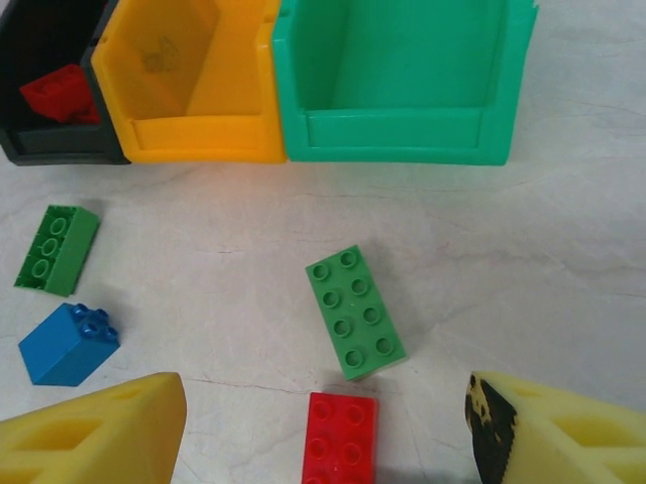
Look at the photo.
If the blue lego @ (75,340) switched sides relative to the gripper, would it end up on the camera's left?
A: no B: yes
A: no
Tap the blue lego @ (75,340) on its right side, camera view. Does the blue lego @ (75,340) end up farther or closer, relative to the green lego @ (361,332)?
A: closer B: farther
B: farther
